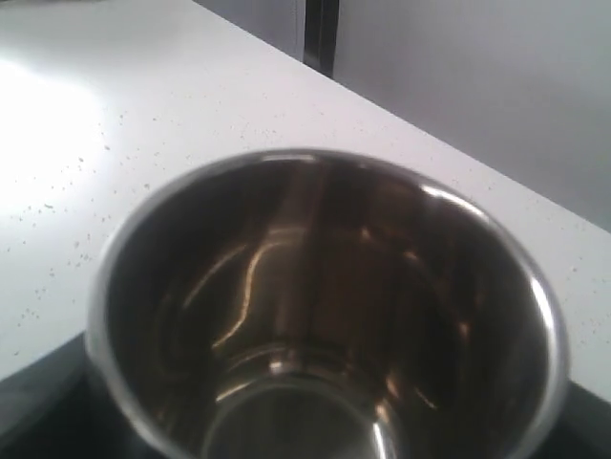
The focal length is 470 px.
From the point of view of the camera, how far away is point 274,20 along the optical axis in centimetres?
109.4

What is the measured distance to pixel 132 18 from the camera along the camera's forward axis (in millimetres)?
754

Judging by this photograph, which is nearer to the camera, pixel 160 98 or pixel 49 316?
pixel 49 316

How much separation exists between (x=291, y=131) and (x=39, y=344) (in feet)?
1.068

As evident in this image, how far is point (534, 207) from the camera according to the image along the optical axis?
0.455 meters

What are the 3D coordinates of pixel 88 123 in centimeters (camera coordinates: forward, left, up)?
(53.7, 24.5, 9.9)

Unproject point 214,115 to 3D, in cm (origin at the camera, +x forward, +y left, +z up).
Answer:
(56.0, 10.7, 11.4)

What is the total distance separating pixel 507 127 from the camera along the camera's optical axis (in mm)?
919

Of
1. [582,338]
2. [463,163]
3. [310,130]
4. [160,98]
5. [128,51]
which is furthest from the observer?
[128,51]

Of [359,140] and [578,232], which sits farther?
[359,140]

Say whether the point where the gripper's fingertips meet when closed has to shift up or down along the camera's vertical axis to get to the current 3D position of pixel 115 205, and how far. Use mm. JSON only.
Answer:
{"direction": "up", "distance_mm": 37}

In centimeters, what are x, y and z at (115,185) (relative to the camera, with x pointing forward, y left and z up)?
(46.2, 18.4, 2.5)

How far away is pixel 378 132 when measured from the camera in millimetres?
544

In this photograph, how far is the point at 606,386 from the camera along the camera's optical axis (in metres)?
0.323

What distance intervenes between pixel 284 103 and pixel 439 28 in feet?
1.606

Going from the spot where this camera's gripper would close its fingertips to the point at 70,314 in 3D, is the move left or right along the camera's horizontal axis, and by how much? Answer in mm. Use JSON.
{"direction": "left", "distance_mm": 174}

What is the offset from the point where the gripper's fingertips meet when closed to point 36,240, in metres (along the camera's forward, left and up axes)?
(0.287, 0.229, 0.007)

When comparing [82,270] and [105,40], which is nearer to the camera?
[82,270]

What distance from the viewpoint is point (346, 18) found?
1054mm

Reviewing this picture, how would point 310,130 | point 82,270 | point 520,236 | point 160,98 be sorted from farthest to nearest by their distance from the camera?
1. point 160,98
2. point 310,130
3. point 520,236
4. point 82,270

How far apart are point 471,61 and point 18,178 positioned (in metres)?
0.785

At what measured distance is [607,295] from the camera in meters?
0.381

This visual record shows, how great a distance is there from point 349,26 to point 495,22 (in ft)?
1.091

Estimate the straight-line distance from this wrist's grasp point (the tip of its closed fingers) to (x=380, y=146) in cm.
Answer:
42.5

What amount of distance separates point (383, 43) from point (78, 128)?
701mm

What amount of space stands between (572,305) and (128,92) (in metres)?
0.530

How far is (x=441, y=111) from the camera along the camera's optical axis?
100.5 cm
